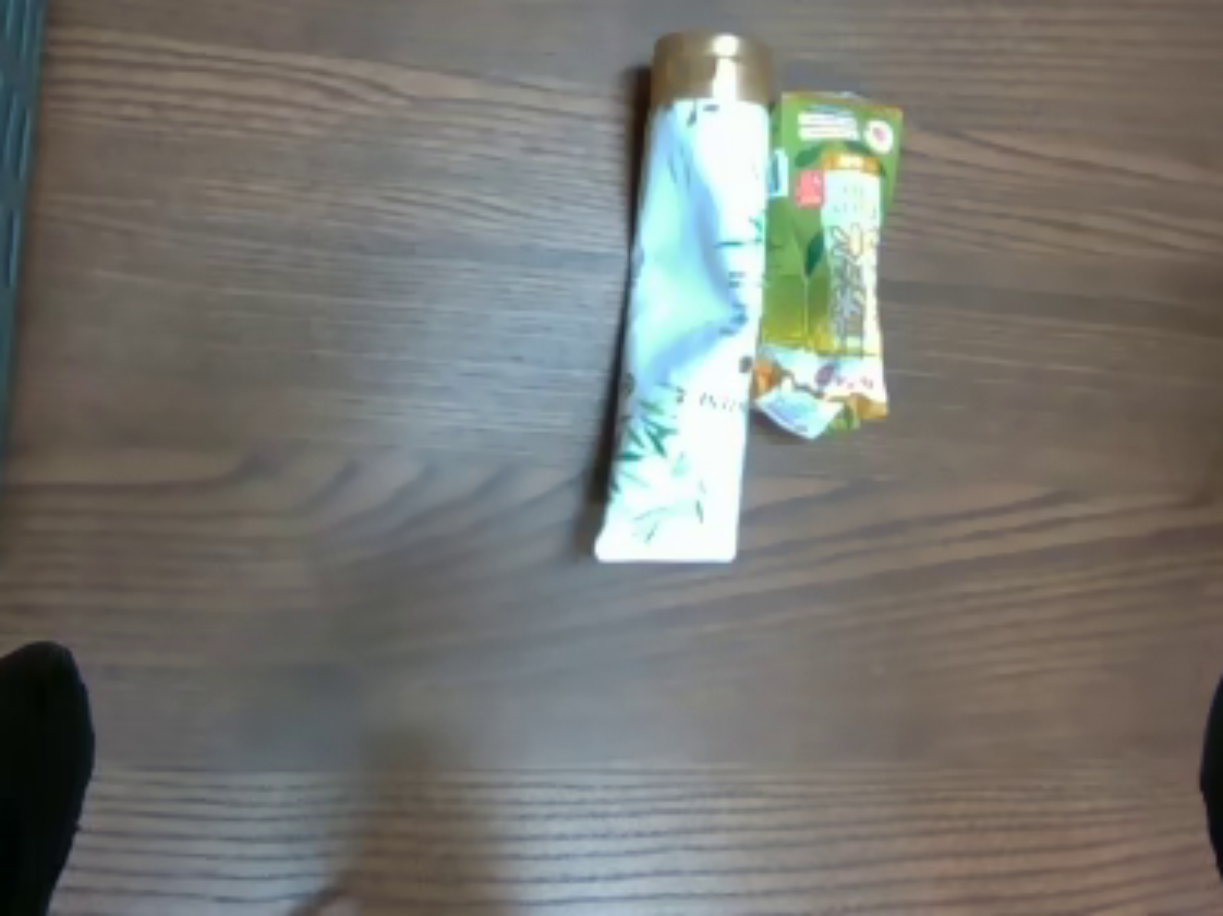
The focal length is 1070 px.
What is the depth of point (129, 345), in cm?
41.0
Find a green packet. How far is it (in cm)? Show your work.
Pixel: (838, 132)
Edge pixels: (816, 437), (836, 97)
Size in pixels = sqrt((836 - 816)**2 + (437 - 97)**2) = 341 px
Actual size ~ 13.9 cm
Distance from the camera = focal length * actual size / size in pixels = 1070 * 13.9 / 341 = 43.6 cm
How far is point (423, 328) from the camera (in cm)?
43.4
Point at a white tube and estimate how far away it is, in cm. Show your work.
Pixel: (694, 315)
Edge pixels: (665, 560), (718, 33)
Size in pixels = sqrt((718 - 665)**2 + (560 - 33)**2) = 530 px
Actual size ~ 21.0 cm
Distance from the camera = focal length * actual size / size in pixels = 1070 * 21.0 / 530 = 42.4 cm
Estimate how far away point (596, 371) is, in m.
0.448
